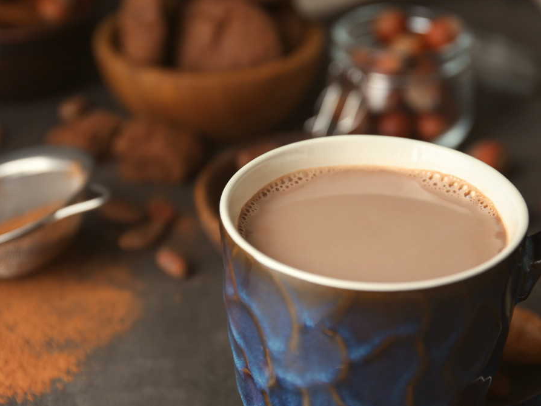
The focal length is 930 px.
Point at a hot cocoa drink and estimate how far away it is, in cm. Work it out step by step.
Position in the image: (374, 224)
Edges: (240, 216), (504, 230)
Apparent span = √((504 - 240)² + (230 - 216)²) = 264 px
Real span ≈ 8.4 cm
Depth = focal length × real span / apparent span = 930 × 8.4 / 264 = 29.6 cm
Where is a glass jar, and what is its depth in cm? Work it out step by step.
Position in the image: (406, 73)
Edges: (337, 20), (471, 123)
Apparent span = √((471 - 337)² + (123 - 20)²) = 169 px
Real span ≈ 8.6 cm
Depth = focal length × real span / apparent span = 930 × 8.6 / 169 = 47.3 cm
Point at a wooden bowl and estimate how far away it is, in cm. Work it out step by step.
Position in the image: (213, 91)
Edges: (107, 83), (307, 93)
Apparent span = √((307 - 107)² + (93 - 83)²) = 200 px
Real span ≈ 9.7 cm
Depth = focal length × real span / apparent span = 930 × 9.7 / 200 = 45.1 cm
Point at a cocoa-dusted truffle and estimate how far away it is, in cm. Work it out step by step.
Position in the image: (226, 34)
Edges: (181, 31), (278, 36)
Apparent span = √((278 - 181)² + (36 - 31)²) = 97 px
Real span ≈ 4.7 cm
Depth = focal length × real span / apparent span = 930 × 4.7 / 97 = 45.1 cm
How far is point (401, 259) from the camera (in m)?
0.28
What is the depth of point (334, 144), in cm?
31.2
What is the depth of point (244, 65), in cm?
44.6
